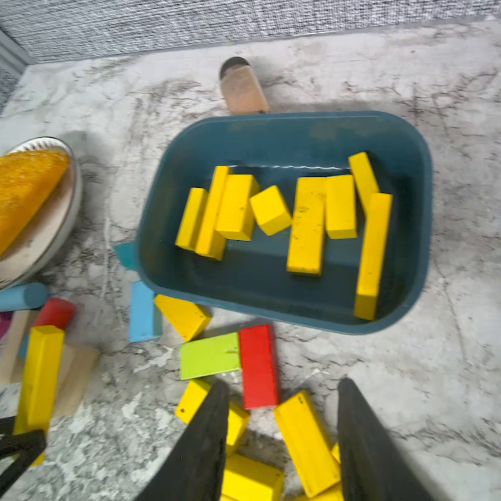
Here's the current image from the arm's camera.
Sliding a ruler held flat across the picture from its top edge downward, which of the lime-green block @ (211,355) or the yellow block @ (303,434) does the ruler reach first?
A) the yellow block
B) the lime-green block

B

Plotting raw top-origin pixel (x, y) centers on a standard y-up chart, which point sits nearer the chart's top, the yellow block @ (303,434) or the lime-green block @ (211,355)?
A) the yellow block
B) the lime-green block

A

Suppose a robot labels objects in order along a horizontal pass, and the yellow block @ (303,434) gets a later label than the lime-green block @ (211,355). Did it start at the left or right?
A) left
B) right

A

In which direction, leftward or rightward from the camera, would a sideways sweep of the yellow block @ (303,434) bring it into contact with the lime-green block @ (211,355)?
A) rightward
B) leftward

B

